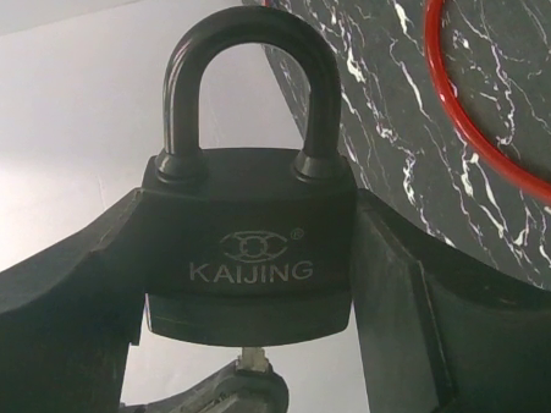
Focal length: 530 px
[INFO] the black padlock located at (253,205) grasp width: 0.053 m
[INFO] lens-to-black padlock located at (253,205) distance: 0.129 m
